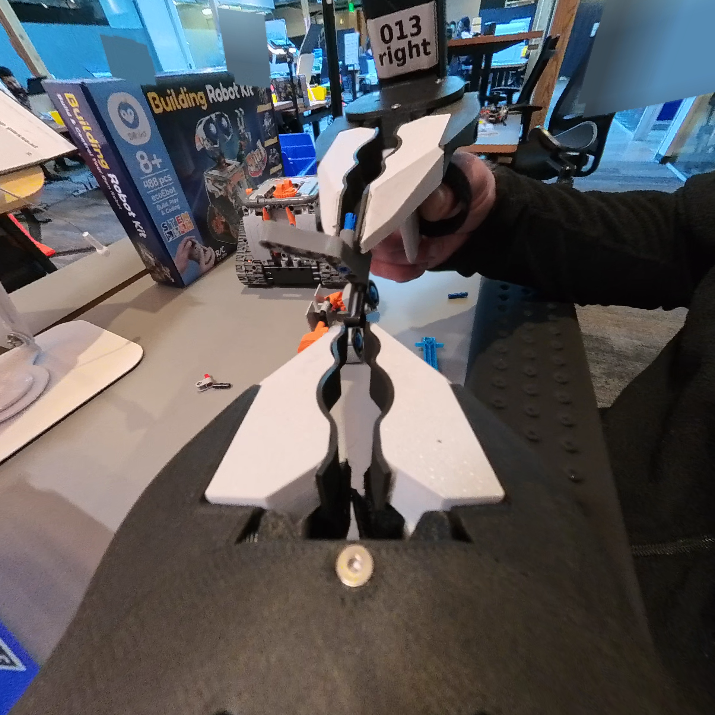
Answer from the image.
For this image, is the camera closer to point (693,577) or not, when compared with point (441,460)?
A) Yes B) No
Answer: B
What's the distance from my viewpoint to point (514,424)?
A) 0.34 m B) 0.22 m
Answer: B
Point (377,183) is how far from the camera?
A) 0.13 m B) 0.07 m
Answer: A
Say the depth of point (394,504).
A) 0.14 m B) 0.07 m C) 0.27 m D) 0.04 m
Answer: B
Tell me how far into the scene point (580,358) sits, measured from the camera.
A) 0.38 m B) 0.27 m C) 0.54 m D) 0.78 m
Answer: B
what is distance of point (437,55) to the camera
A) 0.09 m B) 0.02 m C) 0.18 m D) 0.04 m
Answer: C
